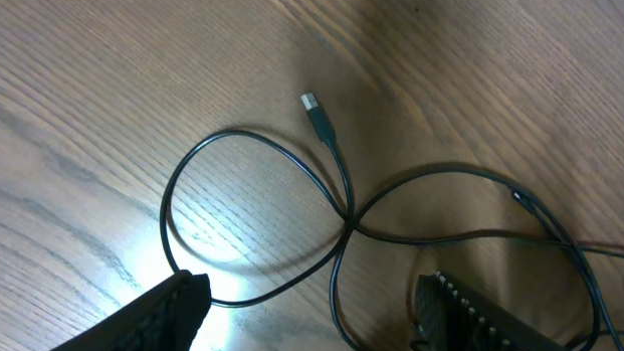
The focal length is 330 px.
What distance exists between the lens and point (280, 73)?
262 millimetres

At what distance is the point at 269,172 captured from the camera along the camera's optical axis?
0.265 meters

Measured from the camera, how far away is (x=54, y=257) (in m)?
0.251

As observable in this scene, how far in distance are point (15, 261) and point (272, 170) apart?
206 millimetres

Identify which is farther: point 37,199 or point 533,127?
point 533,127

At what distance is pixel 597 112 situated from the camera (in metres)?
0.296

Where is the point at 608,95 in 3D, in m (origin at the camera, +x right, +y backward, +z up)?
(0.275, -0.297, 0.074)

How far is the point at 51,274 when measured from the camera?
0.251 metres

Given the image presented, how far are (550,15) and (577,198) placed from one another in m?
0.168

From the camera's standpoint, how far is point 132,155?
0.253 m

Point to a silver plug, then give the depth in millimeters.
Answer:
[310, 102], 264 millimeters

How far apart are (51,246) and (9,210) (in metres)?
0.040

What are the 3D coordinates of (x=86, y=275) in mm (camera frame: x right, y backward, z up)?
(-176, -254, -78)

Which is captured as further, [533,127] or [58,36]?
[533,127]

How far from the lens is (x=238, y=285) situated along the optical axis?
10.55 inches

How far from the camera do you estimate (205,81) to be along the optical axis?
255mm

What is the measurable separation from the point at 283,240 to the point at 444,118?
172 millimetres
